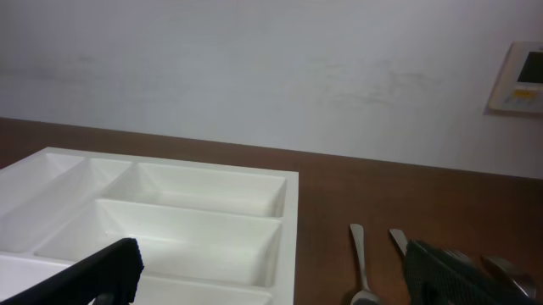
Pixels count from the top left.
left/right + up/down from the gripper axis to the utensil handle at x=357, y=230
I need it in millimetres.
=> The alignment correction needed for the utensil handle at x=357, y=230 in the end effector's frame is 125 mm right and 195 mm down.
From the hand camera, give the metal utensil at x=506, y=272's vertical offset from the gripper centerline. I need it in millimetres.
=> I'd say 197 mm down.
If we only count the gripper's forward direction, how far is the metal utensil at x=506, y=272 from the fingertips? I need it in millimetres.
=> Roughly 168 mm.
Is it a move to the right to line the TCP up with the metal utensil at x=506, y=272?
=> Yes.
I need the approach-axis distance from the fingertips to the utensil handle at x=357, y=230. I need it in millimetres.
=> Approx. 241 mm.
